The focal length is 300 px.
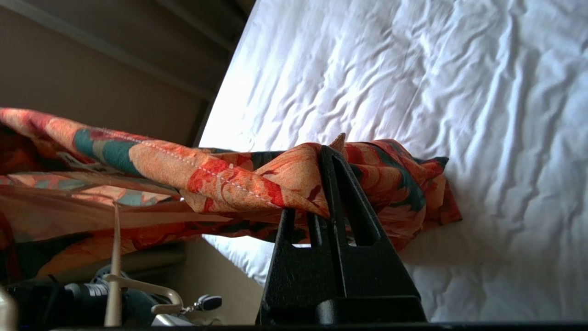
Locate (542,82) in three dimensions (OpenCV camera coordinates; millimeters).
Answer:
(463, -158, 539)

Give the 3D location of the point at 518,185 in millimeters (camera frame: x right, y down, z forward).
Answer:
(415, 35, 535)

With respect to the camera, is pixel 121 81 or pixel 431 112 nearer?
pixel 431 112

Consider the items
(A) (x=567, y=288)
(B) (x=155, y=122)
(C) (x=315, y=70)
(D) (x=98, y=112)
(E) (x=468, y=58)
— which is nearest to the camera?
(A) (x=567, y=288)

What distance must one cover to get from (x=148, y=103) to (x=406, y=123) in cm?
141.5

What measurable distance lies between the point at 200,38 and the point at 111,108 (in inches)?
25.18

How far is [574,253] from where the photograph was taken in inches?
19.08

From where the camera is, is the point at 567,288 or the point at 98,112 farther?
the point at 98,112

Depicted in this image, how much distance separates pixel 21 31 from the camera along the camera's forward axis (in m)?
1.134

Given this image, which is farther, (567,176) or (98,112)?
(98,112)

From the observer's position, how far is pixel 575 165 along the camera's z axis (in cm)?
50.0

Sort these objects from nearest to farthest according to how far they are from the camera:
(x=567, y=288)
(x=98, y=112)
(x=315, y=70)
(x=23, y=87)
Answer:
(x=567, y=288) < (x=315, y=70) < (x=23, y=87) < (x=98, y=112)

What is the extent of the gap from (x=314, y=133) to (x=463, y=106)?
13.29 inches

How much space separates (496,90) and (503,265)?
13.14 inches

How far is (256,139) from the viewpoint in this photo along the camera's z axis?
2.767ft

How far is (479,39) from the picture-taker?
60.1cm

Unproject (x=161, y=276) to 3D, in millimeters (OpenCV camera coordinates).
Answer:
(-738, 608, 1633)

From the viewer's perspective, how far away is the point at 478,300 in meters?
0.543

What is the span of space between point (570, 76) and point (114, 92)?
1675 mm

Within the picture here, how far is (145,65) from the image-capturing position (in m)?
1.490

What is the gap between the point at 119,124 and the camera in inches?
58.31

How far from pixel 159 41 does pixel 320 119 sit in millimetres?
1263

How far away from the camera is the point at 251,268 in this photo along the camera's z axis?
810 millimetres
